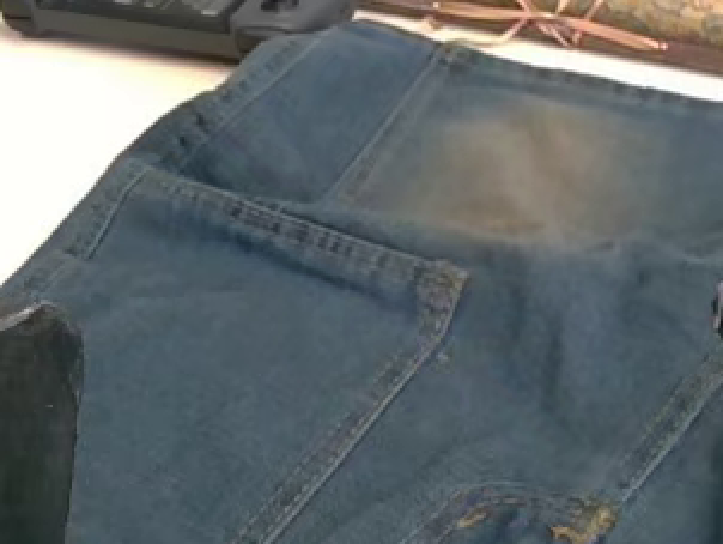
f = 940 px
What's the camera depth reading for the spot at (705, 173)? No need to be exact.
~410 millimeters.
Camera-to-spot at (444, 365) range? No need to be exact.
~308 millimeters.
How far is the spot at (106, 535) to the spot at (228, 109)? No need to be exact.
~219 millimeters.
